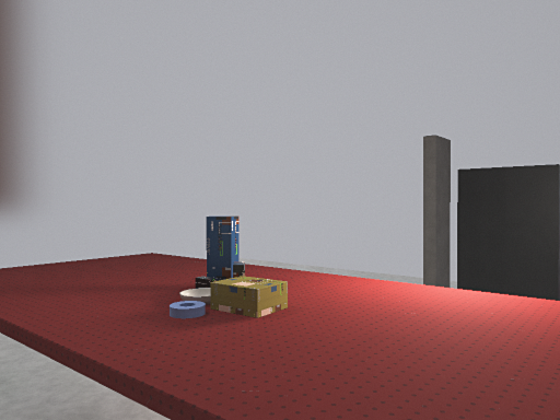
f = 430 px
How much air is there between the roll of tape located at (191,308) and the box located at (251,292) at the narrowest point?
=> 21 millimetres
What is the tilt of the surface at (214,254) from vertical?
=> 0 degrees
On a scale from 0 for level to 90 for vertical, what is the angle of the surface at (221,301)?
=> 90 degrees
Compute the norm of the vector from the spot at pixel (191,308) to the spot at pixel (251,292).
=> 120 millimetres
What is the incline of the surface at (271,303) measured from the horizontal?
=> 90 degrees
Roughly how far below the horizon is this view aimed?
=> 1 degree
